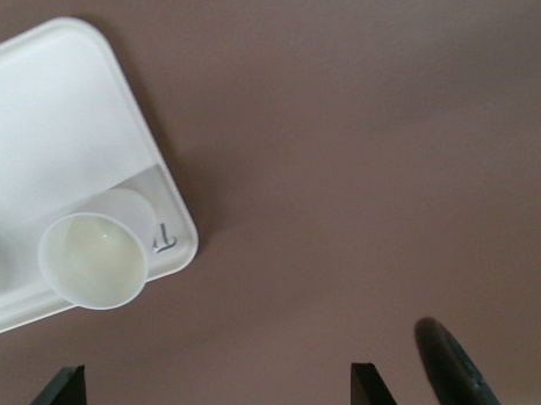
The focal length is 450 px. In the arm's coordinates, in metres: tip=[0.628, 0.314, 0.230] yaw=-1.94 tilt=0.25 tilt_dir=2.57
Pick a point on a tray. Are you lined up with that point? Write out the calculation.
Tray: pixel (24, 123)
Where the gripper would land: (245, 180)
Error right in the picture ~ -0.178 m
Error up in the picture ~ 0.050 m
Picture right, in the arm's axes = (cos(yaw), sin(yaw)) = (cos(-1.94), sin(-1.94)) = (-0.361, -0.933)
Picture up, in the arm's axes = (-sin(yaw), cos(yaw)) = (0.933, -0.361)
Move = error right * picture right + error up * picture up = -0.178 * (-0.361, -0.933) + 0.050 * (0.933, -0.361) = (0.111, 0.148) m
Target = tip + move = (0.628, 0.314) + (0.111, 0.148) = (0.739, 0.462) m
Distance to move = sqrt(0.111**2 + 0.148**2) = 0.185 m
Lined up (within 0.02 m)? 0.185 >= 0.02, so no
